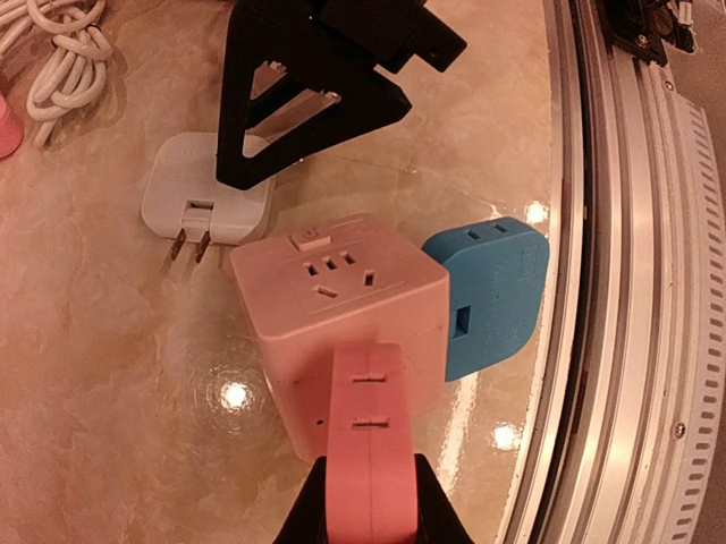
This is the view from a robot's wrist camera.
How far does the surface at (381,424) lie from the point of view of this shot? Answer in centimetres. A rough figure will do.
8

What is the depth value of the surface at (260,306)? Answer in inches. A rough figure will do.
4

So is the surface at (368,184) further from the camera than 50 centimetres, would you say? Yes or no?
No.

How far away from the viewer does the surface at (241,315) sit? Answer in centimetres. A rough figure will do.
19

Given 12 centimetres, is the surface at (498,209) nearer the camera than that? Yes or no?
No.

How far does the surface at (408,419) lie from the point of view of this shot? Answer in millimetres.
76

